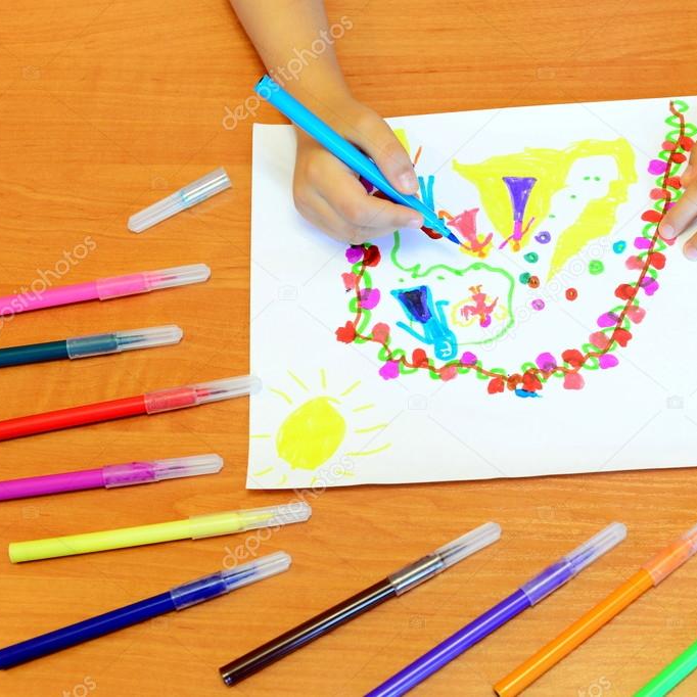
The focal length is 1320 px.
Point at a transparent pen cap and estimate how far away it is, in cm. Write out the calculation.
Position in the image: (228, 579)
Endpoints: (171, 600), (290, 558)
Apparent size = √((290 - 171)² + (600 - 558)²) = 126 px
Actual size ≈ 5.7 cm
Depth = focal length · actual size / apparent size = 1320 · 5.7 / 126 = 59.7 cm
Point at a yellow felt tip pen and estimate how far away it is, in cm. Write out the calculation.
Position in the image: (160, 531)
Endpoints: (8, 553), (312, 511)
Apparent size = √((312 - 8)² + (553 - 511)²) = 307 px
Actual size ≈ 14.1 cm
Depth = focal length · actual size / apparent size = 1320 · 14.1 / 307 = 60.6 cm
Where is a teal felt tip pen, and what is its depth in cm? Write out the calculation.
Position in the image: (344, 152)
Endpoints: (259, 82), (458, 242)
Apparent size = √((458 - 259)² + (242 - 82)²) = 255 px
Actual size ≈ 12.4 cm
Depth = focal length · actual size / apparent size = 1320 · 12.4 / 255 = 64.2 cm
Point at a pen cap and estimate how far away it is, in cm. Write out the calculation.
Position in the image: (159, 470)
Endpoints: (102, 477), (222, 462)
Apparent size = √((222 - 102)² + (477 - 462)²) = 121 px
Actual size ≈ 5.7 cm
Depth = focal length · actual size / apparent size = 1320 · 5.7 / 121 = 62.2 cm
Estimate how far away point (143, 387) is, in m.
0.639
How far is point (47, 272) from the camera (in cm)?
66.3
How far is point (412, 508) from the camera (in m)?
0.611
